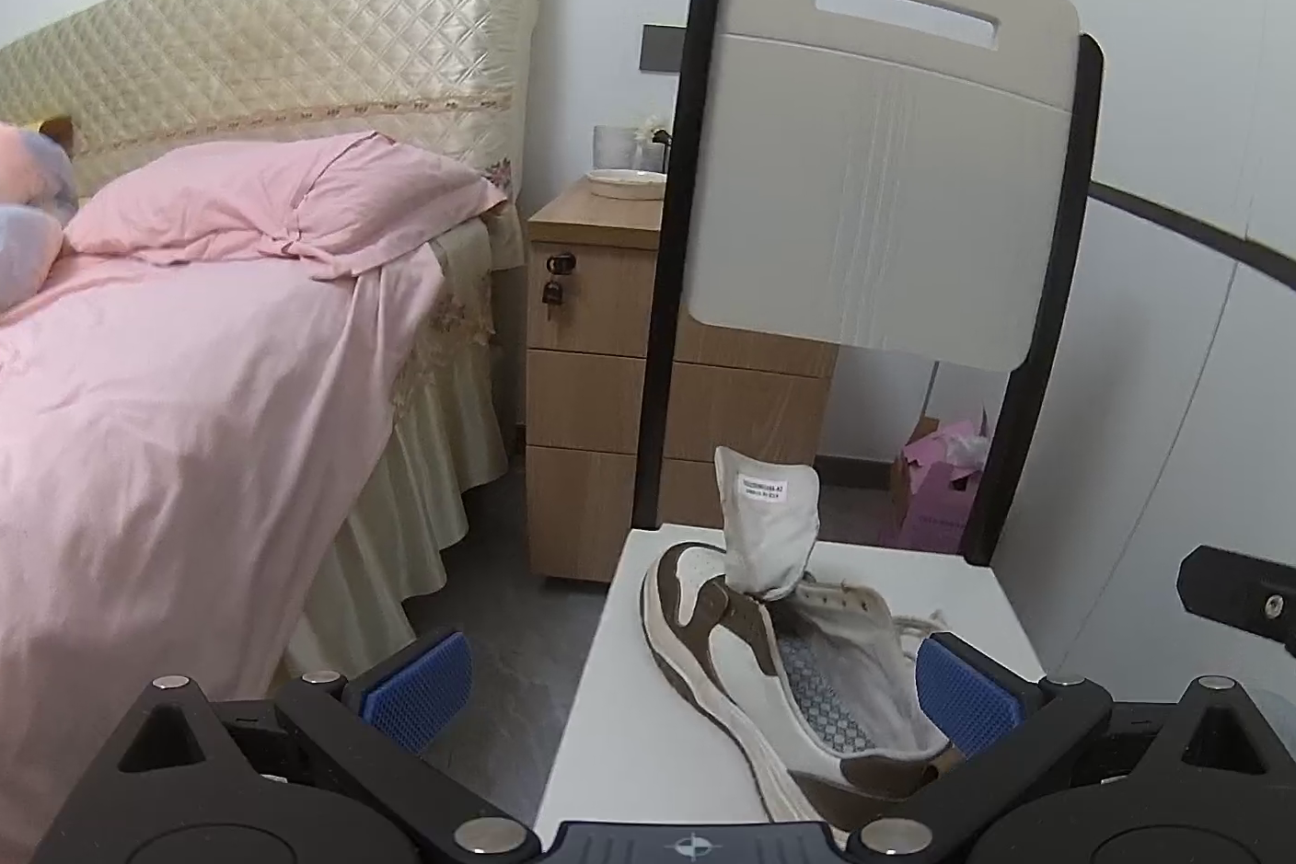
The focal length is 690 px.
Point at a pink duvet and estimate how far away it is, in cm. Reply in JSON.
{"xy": [176, 434], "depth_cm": 38.4}
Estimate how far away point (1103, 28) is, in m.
0.68
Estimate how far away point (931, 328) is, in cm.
53.7
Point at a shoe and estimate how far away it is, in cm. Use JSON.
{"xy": [804, 680], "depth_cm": 38.1}
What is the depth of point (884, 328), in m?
0.54
